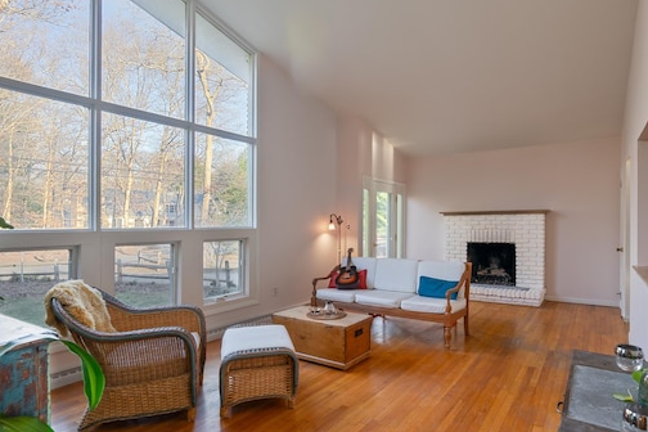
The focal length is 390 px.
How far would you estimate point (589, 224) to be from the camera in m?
5.86

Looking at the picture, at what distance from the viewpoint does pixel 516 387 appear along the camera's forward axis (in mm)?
3055

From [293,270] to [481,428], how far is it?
345cm

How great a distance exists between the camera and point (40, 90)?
334cm

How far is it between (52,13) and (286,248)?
348cm

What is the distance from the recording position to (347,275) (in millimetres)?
5057

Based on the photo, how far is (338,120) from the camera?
20.6 ft

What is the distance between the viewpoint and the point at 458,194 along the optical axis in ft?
23.3

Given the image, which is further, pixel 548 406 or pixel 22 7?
pixel 22 7

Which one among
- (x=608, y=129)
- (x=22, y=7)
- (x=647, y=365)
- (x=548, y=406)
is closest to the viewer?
(x=647, y=365)

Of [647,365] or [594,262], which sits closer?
[647,365]

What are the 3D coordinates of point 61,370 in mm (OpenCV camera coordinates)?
(-2109, 1243, 3394)

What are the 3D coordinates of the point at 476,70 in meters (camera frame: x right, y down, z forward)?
(1.77, -1.69, 4.34)

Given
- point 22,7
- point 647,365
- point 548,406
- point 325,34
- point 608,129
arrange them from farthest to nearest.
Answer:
point 608,129 > point 325,34 > point 22,7 > point 548,406 > point 647,365

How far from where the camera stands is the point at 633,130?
148 inches

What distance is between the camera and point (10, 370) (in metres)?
1.09

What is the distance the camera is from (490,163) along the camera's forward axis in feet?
22.2

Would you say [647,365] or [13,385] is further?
[647,365]

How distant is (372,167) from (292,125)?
64.7 inches

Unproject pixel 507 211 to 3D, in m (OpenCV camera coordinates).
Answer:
(3.14, -0.08, 6.49)

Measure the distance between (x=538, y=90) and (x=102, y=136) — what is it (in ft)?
15.7

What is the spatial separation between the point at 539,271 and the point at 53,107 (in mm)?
6655

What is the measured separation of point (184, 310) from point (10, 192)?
163cm
